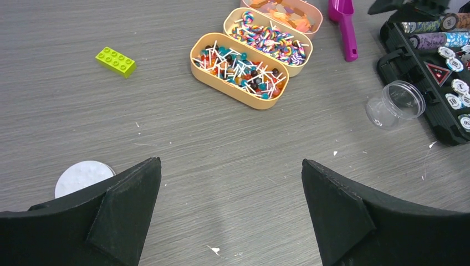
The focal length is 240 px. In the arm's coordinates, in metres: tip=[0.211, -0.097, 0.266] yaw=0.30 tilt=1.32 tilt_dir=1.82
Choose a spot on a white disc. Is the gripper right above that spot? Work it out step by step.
White disc: pixel (88, 172)
Where the gripper would land: (207, 214)
Error right in the image ≈ -0.186 m
Error up in the image ≈ 0.059 m
Image right, in the arm's axes = (cos(yaw), sin(yaw)) = (cos(0.30), sin(0.30)) = (0.955, 0.296)
Image up, in the arm's axes = (-sin(yaw), cos(yaw)) = (-0.296, 0.955)
Move = error right * image right + error up * image up = -0.186 * (0.955, 0.296) + 0.059 * (-0.296, 0.955) = (-0.195, 0.001) m
Goal = tip + move = (0.211, -0.097) + (-0.195, 0.001) = (0.016, -0.096) m
Distance to move = sqrt((-0.195)^2 + 0.001^2) = 0.195 m
Lined up (within 0.02 m)? 0.195 >= 0.02, so no
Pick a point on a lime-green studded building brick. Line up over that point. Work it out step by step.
Lime-green studded building brick: pixel (115, 61)
Where the gripper would land: (207, 214)
Error right in the image ≈ -0.184 m
Error up in the image ≈ 0.265 m
Image right, in the arm's axes = (cos(yaw), sin(yaw)) = (cos(0.30), sin(0.30)) = (0.955, 0.296)
Image up, in the arm's axes = (-sin(yaw), cos(yaw)) = (-0.296, 0.955)
Move = error right * image right + error up * image up = -0.184 * (0.955, 0.296) + 0.265 * (-0.296, 0.955) = (-0.254, 0.199) m
Goal = tip + move = (0.211, -0.097) + (-0.254, 0.199) = (-0.043, 0.102) m
Distance to move = sqrt((-0.254)^2 + 0.199^2) = 0.323 m
Lined up before the move (within 0.02 m)? 0.323 >= 0.02, so no
